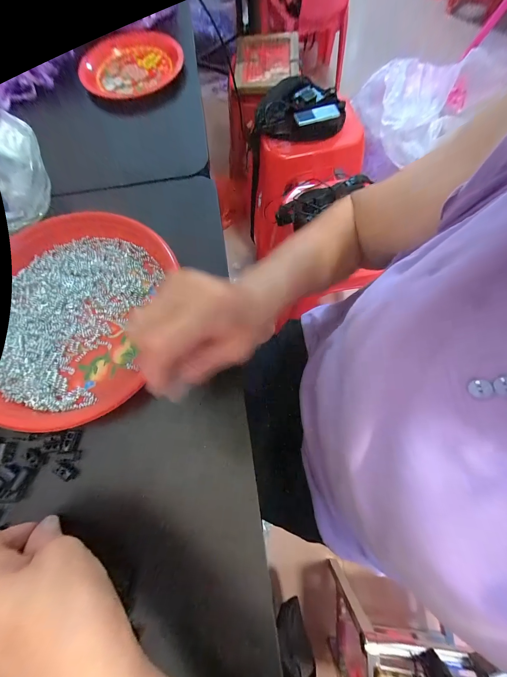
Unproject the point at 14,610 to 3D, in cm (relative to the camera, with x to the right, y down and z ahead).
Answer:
(-13.1, 14.8, 13.4)

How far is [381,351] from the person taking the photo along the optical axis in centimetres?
19.9

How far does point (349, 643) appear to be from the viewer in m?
0.778

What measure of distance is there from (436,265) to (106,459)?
0.326 metres

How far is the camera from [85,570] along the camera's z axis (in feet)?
0.535

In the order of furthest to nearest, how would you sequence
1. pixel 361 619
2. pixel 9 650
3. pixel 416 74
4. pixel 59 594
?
pixel 416 74
pixel 361 619
pixel 59 594
pixel 9 650

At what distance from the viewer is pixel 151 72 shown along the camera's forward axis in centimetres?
39.8

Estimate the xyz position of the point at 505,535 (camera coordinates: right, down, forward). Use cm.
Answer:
(13.5, 10.5, 13.1)

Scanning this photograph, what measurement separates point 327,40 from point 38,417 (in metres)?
2.402

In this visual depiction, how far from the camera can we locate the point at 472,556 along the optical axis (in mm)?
137

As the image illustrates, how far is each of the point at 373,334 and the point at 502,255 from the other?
88 mm

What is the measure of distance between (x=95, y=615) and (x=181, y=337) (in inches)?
6.72

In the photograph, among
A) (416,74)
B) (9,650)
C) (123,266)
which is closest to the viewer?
(9,650)

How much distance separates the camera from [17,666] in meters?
0.122

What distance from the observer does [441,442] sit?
16.5 cm

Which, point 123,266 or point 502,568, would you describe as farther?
point 123,266

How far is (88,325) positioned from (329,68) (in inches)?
104.30

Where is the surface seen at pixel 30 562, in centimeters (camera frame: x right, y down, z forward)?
(-14.0, 14.0, 15.4)

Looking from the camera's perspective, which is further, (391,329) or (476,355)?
(391,329)

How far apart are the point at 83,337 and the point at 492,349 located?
35.1cm

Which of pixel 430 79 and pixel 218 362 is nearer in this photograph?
pixel 218 362

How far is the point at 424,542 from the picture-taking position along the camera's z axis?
153mm

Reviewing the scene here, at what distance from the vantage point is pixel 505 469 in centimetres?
14.0
